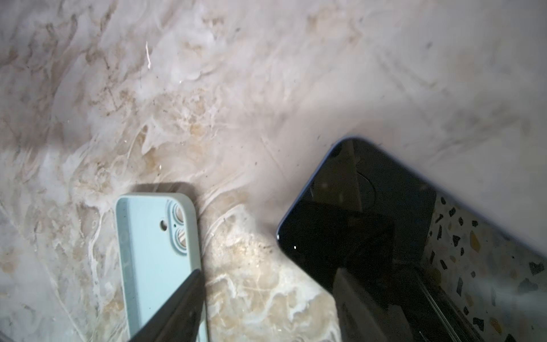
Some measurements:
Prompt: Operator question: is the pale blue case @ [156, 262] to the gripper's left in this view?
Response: yes

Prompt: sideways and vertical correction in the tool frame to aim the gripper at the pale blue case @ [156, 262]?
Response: 8.8 cm to the left, then 4.3 cm down

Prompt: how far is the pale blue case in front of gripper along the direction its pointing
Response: ~4.4 cm

